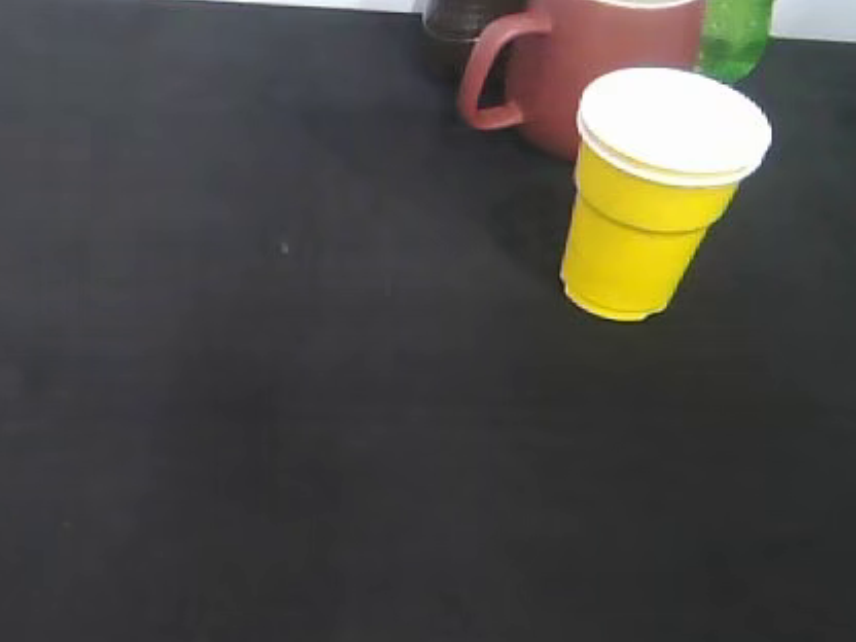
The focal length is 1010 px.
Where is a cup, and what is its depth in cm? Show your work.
Position in the image: (673, 138)
Opposite edges: (580, 147), (706, 229)
Size in the image = √((706 − 580)² + (229 − 147)²) = 150 px
Actual size ≈ 5.8 cm
Distance = focal length × actual size / size in the image = 1010 × 5.8 / 150 = 39.1 cm
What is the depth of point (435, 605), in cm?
33.3
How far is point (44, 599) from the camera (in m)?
0.33
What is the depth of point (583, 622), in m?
0.33
